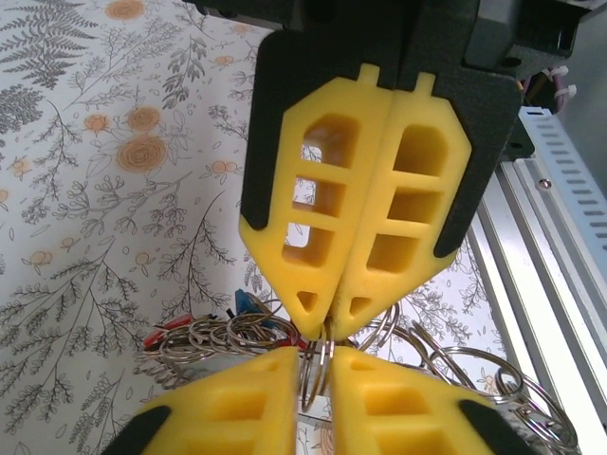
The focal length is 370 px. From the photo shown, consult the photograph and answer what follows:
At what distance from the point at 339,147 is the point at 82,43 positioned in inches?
16.10

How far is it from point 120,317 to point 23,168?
156mm

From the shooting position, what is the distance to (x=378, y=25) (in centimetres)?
6.7

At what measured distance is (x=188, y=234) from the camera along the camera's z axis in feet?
0.878

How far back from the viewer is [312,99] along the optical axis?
70 mm

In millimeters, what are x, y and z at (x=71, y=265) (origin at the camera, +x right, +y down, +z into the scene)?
(-160, 26, 249)

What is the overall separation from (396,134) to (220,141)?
0.265 m

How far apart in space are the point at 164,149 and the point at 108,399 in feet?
0.626

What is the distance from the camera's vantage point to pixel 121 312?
23.6 centimetres

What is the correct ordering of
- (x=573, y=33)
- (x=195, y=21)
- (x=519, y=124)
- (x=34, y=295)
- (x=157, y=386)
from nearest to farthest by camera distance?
(x=573, y=33) → (x=157, y=386) → (x=34, y=295) → (x=519, y=124) → (x=195, y=21)

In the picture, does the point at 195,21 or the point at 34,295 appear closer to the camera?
the point at 34,295

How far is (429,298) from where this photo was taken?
25.5 cm

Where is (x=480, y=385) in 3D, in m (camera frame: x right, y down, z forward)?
(0.108, 0.098, 0.228)

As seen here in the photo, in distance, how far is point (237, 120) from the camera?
33.0 centimetres

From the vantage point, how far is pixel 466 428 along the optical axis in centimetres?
5.7

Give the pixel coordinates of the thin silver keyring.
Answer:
(313, 384)

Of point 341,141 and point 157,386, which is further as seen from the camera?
point 157,386

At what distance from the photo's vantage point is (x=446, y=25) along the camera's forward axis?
6.7 cm
